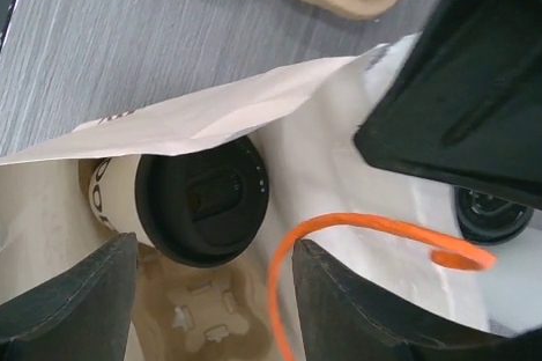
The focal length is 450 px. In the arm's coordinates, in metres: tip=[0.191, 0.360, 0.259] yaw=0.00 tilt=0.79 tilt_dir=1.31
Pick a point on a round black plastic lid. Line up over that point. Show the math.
Round black plastic lid: at (202, 200)
Going straight down, the gripper lands at: (173, 208)
Error right in the image ≈ 0.016 m
Error up in the image ≈ 0.003 m
Image right, in the arm's axes = (cos(yaw), sin(yaw)) = (cos(0.00), sin(0.00)) = (1.000, 0.000)
Image up, in the arm's axes = (-sin(yaw), cos(yaw)) = (0.000, 1.000)
Move = error right × image right + error up × image up = 0.016 × (1.000, 0.000) + 0.003 × (0.000, 1.000) = (0.016, 0.003) m
New position = tip + move = (0.191, 0.360) + (0.016, 0.003) = (0.207, 0.363) m
Length of the move = √(0.016² + 0.003²) = 0.016 m
Lined up to begin with (within 0.02 m)? 0.016 < 0.02, so yes
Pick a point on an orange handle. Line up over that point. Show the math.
Orange handle: at (462, 251)
Going straight down, the gripper lands at: (173, 208)
Error right in the image ≈ 0.064 m
Error up in the image ≈ 0.004 m
Image right, in the arm's axes = (cos(yaw), sin(yaw)) = (cos(0.00), sin(0.00)) = (1.000, 0.000)
Image up, in the arm's axes = (-sin(yaw), cos(yaw)) = (0.000, 1.000)
Move = error right × image right + error up × image up = 0.064 × (1.000, 0.000) + 0.004 × (0.000, 1.000) = (0.064, 0.004) m
New position = tip + move = (0.191, 0.360) + (0.064, 0.004) = (0.255, 0.364) m
Length of the move = √(0.064² + 0.004²) = 0.064 m
Lined up to begin with (within 0.02 m)? 0.064 ≥ 0.02, so no
